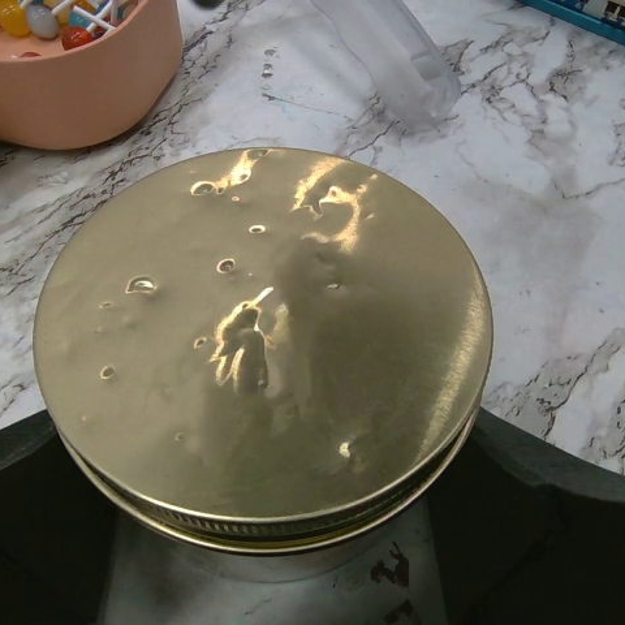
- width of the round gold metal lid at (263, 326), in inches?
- About 3.1 in across.
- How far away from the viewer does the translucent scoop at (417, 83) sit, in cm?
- 20.8 cm, roughly.
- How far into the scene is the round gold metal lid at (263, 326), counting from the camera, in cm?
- The round gold metal lid at (263, 326) sits about 8.8 cm away.
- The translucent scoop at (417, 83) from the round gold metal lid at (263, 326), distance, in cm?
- Roughly 16.4 cm in a straight line.
